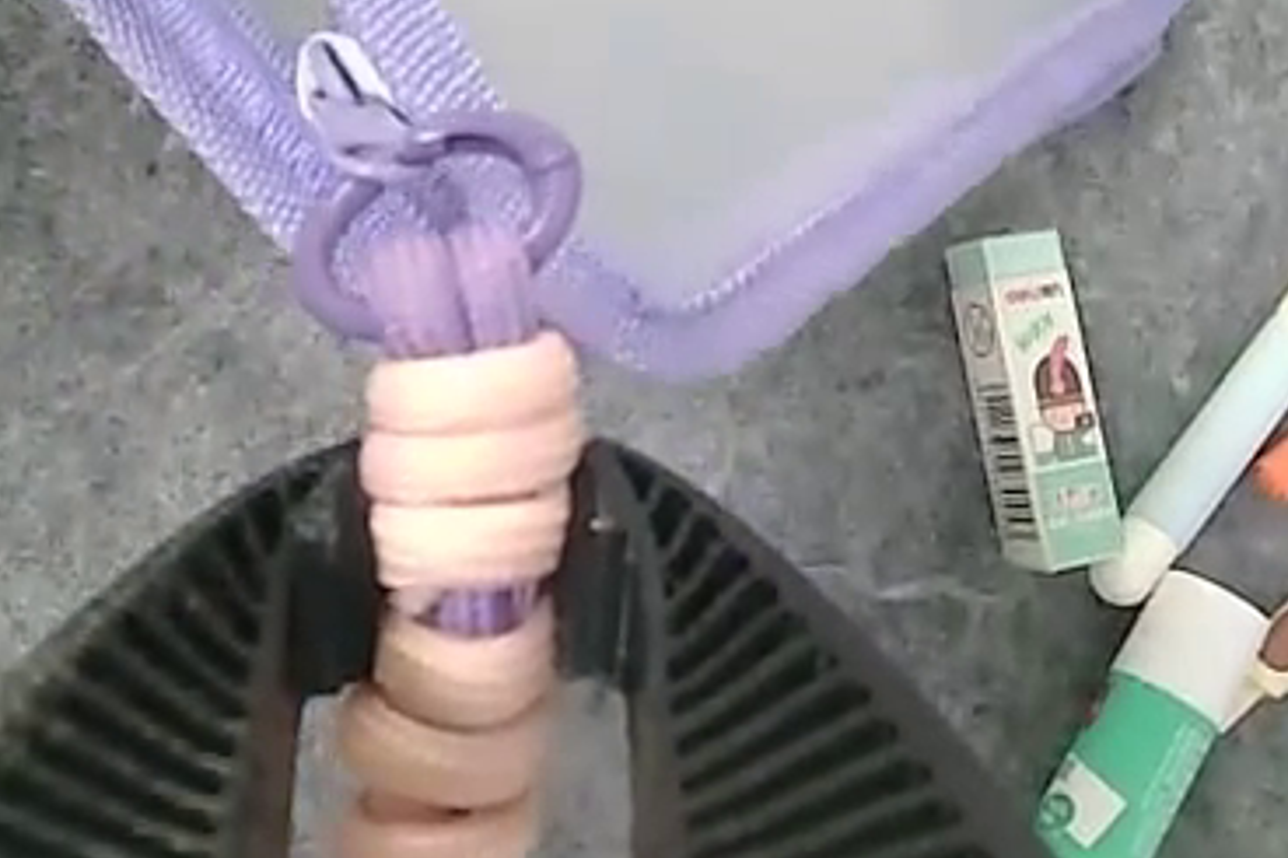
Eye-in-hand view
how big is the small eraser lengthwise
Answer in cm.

Estimated 6.0 cm.

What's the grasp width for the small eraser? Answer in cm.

2.1 cm or so.

